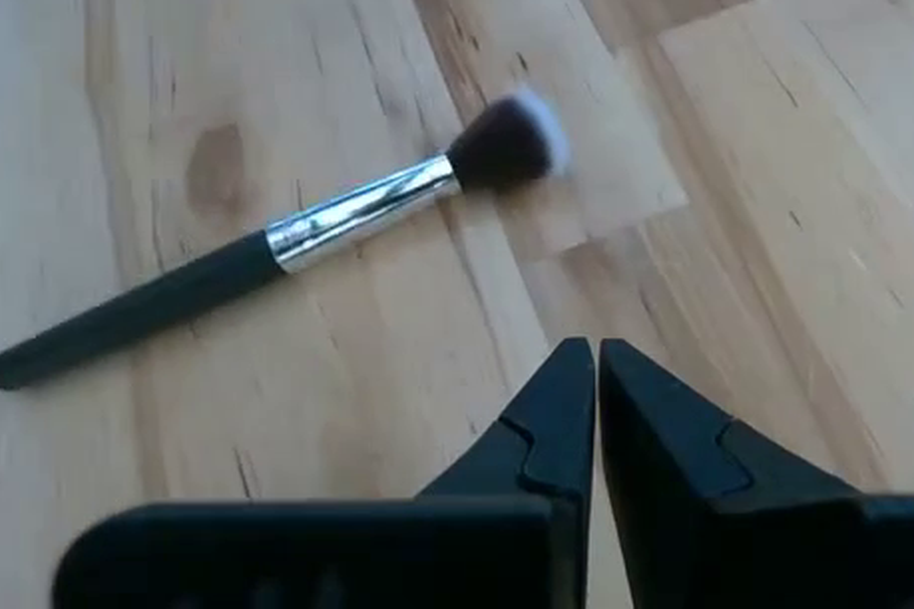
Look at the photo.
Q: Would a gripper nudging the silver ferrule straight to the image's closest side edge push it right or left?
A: Left
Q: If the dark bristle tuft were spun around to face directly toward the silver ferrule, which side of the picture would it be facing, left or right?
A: Left
